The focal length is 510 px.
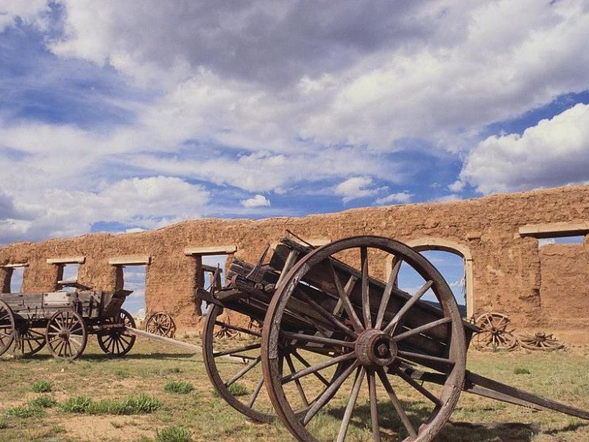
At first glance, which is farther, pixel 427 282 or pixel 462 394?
pixel 462 394

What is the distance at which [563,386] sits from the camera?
6.96 m

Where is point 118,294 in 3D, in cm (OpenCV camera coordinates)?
(-386, 161, 1093)

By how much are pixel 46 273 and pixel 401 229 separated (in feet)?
46.8

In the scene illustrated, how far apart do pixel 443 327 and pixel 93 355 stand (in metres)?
9.23

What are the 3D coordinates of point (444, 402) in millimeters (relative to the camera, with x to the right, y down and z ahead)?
(1138, 1373, 3891)

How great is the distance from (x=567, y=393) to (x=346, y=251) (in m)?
8.58

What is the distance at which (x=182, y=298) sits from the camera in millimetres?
16628

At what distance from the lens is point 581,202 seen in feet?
41.1

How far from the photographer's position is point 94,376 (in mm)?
8131

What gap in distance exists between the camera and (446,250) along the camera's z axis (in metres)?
14.1

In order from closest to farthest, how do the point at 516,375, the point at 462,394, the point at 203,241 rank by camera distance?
the point at 462,394 → the point at 516,375 → the point at 203,241

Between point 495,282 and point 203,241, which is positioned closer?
point 495,282

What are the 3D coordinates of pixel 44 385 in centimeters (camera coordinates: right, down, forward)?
(-337, 222, 670)

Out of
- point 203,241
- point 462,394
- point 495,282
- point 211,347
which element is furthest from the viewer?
point 203,241

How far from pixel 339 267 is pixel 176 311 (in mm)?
13453

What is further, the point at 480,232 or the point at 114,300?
the point at 480,232

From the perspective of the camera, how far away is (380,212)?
47.9 feet

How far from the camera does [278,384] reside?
332cm

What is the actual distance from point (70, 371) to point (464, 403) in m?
6.42

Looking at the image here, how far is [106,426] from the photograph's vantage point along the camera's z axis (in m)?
4.80

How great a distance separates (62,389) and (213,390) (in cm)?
206

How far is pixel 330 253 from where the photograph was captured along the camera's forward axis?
366 cm
